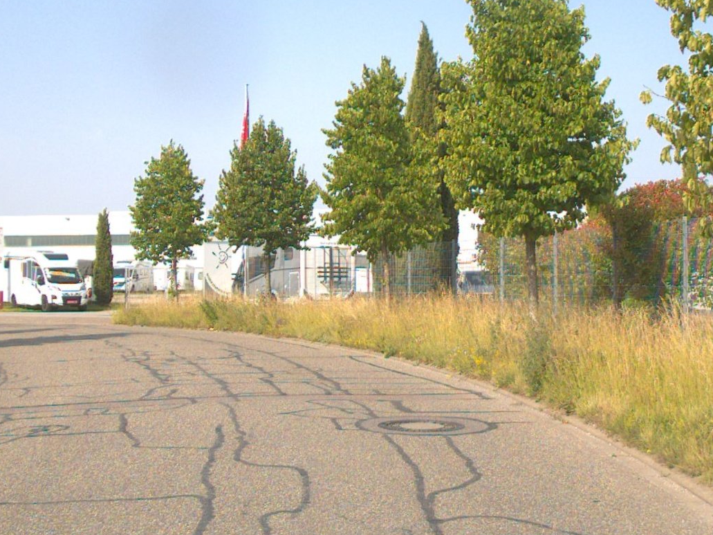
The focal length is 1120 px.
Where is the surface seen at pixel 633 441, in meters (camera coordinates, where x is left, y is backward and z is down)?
(-2.37, -9.50, 1.41)

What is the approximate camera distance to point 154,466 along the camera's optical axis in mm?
8693

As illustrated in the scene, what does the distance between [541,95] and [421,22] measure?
17.0 metres

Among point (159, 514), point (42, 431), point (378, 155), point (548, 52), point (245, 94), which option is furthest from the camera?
point (245, 94)

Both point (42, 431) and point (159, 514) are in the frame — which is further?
point (42, 431)

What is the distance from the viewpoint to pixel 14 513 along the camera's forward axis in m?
7.31

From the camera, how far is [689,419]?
8771 millimetres

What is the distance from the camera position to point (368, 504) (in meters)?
7.15

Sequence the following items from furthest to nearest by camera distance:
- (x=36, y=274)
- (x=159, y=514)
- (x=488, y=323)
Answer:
(x=36, y=274), (x=488, y=323), (x=159, y=514)

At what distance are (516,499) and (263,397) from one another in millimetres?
6213

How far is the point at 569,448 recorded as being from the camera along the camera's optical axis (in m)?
9.58

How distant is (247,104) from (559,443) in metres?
31.5

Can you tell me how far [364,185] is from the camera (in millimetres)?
23574

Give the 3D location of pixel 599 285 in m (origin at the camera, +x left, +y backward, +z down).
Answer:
(-4.77, -21.85, 0.33)

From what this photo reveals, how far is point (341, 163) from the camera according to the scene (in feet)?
78.1

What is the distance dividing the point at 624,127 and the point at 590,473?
912 centimetres

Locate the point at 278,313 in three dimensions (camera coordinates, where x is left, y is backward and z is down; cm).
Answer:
(196, -2808, 111)

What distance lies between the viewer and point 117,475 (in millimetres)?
8389

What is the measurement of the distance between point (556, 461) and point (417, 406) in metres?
3.68

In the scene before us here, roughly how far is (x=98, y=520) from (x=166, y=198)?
30.9 m

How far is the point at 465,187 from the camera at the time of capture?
1607 centimetres

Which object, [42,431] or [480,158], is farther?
[480,158]
